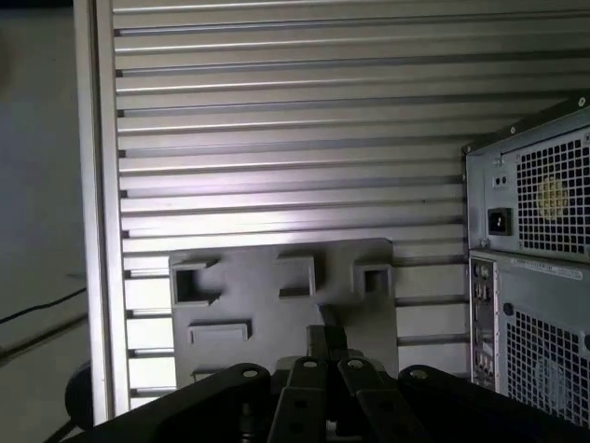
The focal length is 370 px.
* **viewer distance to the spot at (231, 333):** 348 millimeters
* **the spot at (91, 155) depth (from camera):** 362 millimeters
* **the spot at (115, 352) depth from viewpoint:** 362 millimeters
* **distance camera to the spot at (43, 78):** 1183 millimeters
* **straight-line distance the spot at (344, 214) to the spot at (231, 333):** 157 millimeters
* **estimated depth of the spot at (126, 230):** 365 millimeters
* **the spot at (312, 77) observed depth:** 361 millimeters
